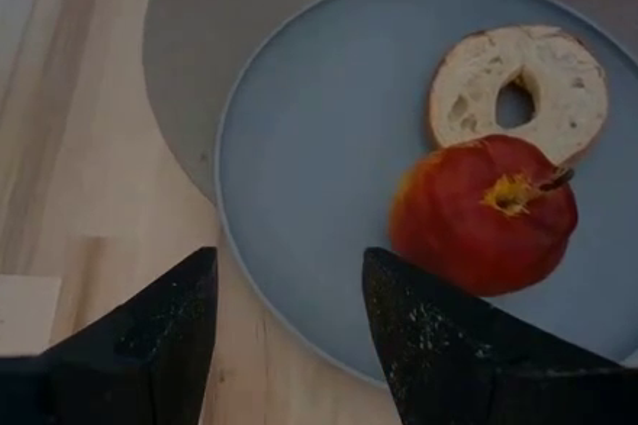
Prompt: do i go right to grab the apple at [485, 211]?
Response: yes

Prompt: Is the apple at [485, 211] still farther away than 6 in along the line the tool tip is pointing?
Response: no

